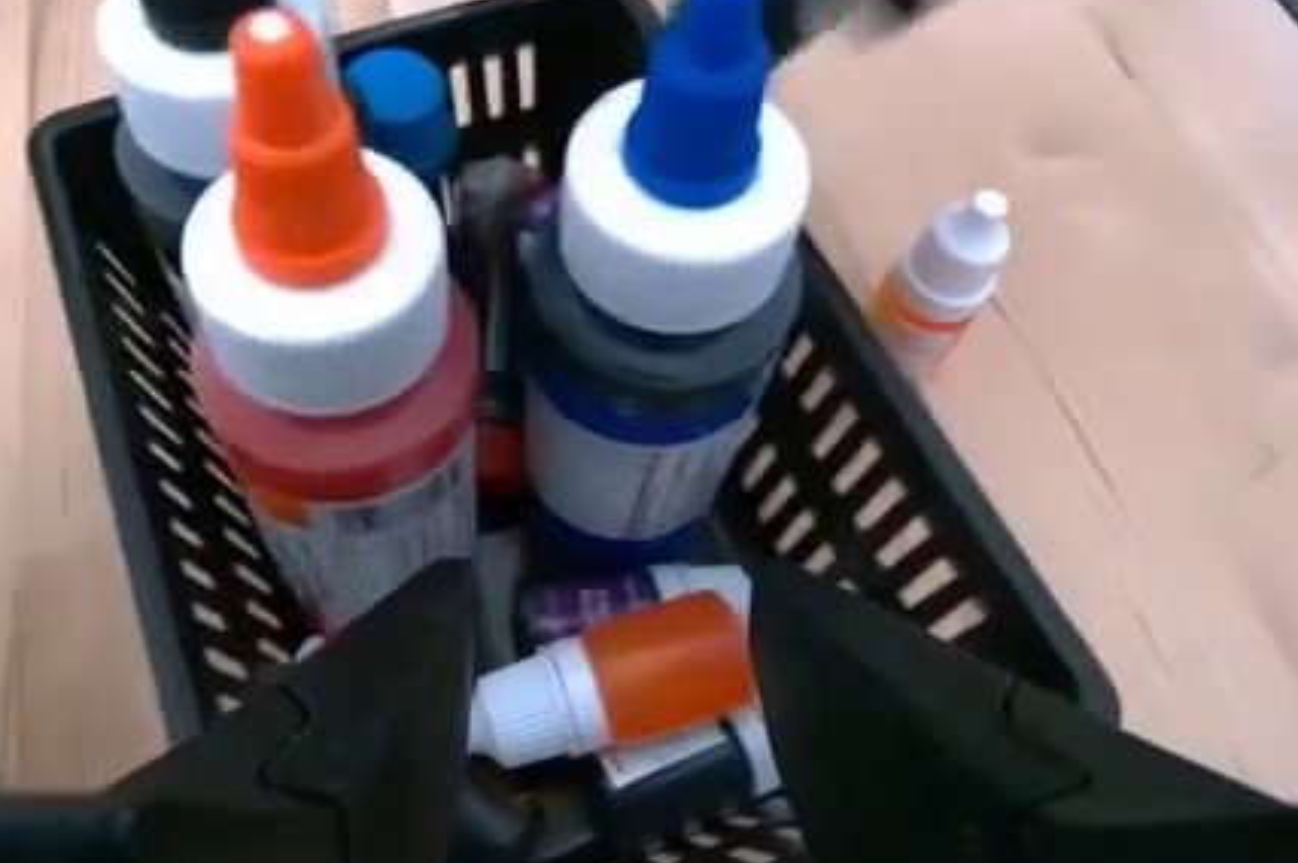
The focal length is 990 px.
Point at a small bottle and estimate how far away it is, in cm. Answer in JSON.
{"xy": [934, 290], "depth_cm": 18.3}
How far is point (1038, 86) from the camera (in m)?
0.25
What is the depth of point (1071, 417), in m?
0.21
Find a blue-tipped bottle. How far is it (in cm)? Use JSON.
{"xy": [664, 281], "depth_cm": 10.5}
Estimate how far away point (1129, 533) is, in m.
0.20
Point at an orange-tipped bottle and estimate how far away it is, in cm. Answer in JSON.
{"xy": [332, 372], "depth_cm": 9.7}
